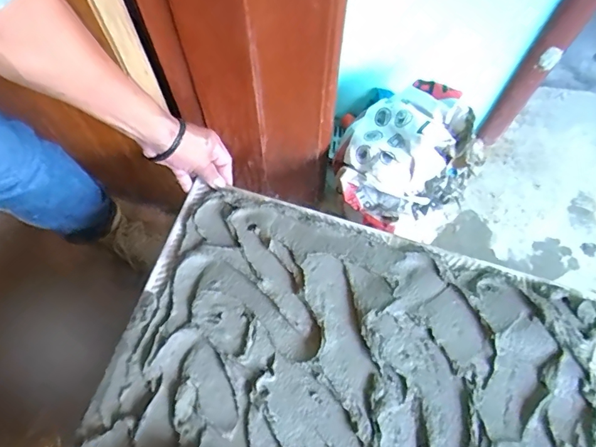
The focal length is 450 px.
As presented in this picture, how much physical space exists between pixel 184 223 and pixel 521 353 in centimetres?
47.3

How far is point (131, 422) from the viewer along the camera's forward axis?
51.7 cm

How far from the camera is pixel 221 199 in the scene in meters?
0.645

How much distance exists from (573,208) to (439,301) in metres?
0.566

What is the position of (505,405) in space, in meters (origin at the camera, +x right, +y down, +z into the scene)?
(0.249, 0.220, 0.533)

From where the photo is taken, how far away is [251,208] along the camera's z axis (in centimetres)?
63.6

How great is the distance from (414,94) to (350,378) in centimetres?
49.4

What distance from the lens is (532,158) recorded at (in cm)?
99.8

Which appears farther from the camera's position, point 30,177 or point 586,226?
point 586,226

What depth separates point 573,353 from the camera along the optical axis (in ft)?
1.792

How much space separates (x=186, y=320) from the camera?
57.3cm

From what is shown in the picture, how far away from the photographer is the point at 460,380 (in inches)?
21.44

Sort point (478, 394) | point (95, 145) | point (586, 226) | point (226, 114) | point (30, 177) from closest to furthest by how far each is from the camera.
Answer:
point (478, 394), point (30, 177), point (226, 114), point (95, 145), point (586, 226)

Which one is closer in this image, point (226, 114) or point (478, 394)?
point (478, 394)

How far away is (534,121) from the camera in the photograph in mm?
1027

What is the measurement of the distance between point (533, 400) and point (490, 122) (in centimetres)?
58.9

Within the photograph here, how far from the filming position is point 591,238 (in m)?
0.920

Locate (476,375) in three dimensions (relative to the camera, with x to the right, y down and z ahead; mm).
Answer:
(219, 186, 545)

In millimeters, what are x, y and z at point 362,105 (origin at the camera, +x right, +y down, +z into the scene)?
(144, -264, 1003)

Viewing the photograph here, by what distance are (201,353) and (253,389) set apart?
0.262 feet

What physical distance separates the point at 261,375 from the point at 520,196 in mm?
716

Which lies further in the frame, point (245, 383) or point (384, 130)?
point (384, 130)

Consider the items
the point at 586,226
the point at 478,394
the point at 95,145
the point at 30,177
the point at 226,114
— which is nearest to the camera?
the point at 478,394
